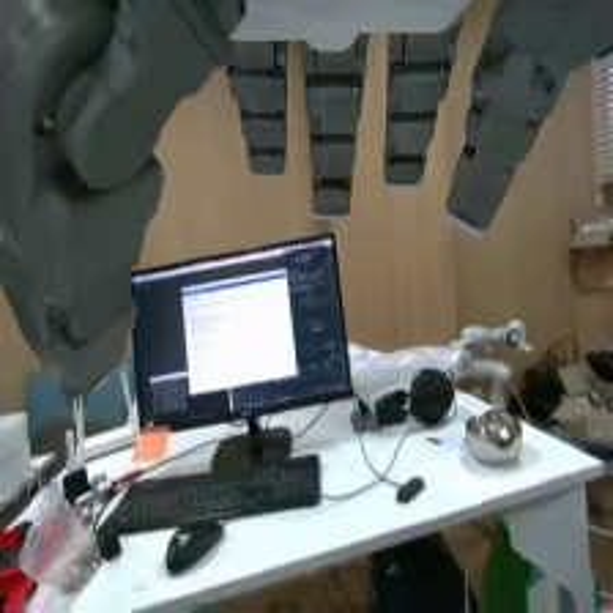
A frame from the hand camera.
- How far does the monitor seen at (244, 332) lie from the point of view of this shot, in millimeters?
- Roughly 964 mm.
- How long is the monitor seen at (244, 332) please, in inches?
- I'd put the monitor seen at (244, 332) at 21.2 in.
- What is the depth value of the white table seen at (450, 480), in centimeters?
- Looks like 72.4 cm.
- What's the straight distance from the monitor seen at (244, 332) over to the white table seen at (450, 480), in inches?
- Somewhere around 21.3 in.
